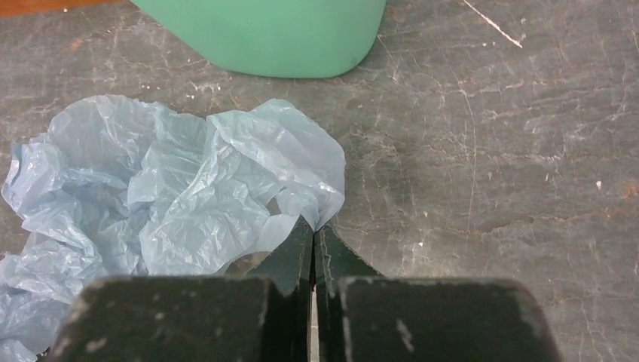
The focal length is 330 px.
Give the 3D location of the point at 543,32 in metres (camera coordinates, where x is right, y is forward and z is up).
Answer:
(0.183, 0.261, 0.121)

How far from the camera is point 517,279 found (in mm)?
238

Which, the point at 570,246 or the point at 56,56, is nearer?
the point at 570,246

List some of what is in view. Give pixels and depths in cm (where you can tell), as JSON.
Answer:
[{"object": "trash bag", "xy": [188, 196]}, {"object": "trash bin", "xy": [279, 34], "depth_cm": 22.6}]

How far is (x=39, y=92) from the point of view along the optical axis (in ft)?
1.31

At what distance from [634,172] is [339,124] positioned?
220 mm

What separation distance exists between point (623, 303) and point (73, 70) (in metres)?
0.57

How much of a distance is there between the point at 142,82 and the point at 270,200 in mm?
237

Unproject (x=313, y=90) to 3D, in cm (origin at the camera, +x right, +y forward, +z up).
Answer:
(-0.4, 30.4, 8.5)

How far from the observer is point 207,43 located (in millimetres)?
263

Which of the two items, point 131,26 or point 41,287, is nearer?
point 41,287

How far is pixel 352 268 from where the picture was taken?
8.2 centimetres

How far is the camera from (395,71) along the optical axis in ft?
0.94

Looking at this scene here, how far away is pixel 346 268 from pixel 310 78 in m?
0.26

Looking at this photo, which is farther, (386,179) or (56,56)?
(56,56)

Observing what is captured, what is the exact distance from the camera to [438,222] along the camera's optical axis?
0.26 metres

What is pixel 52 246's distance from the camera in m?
0.25

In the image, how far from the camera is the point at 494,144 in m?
0.26
